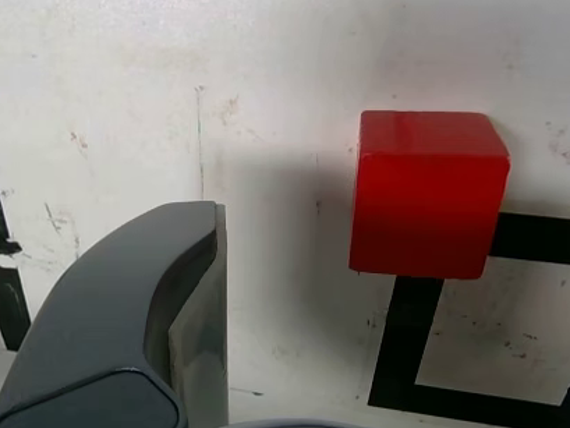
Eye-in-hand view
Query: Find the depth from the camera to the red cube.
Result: 0.146 metres.
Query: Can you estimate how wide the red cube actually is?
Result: 0.038 metres.
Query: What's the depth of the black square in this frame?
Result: 0.189 metres.
